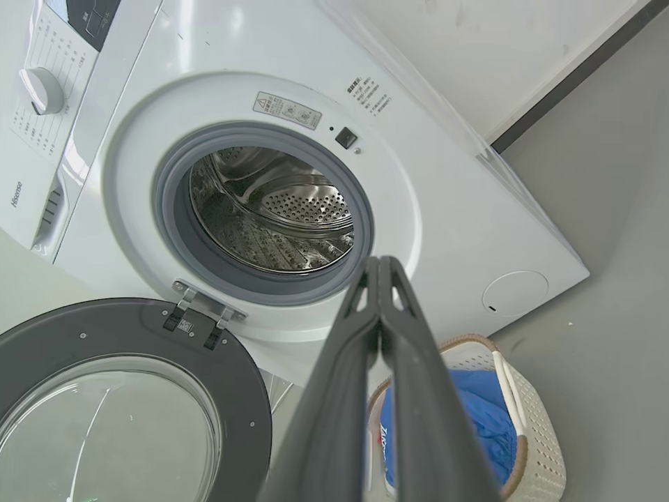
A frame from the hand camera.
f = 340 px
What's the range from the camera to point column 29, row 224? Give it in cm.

57.0 centimeters

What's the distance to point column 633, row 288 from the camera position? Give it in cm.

48.9 centimeters

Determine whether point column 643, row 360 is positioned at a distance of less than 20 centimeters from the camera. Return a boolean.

false

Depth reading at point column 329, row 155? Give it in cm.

47.3 centimeters

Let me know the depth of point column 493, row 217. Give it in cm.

47.7 centimeters

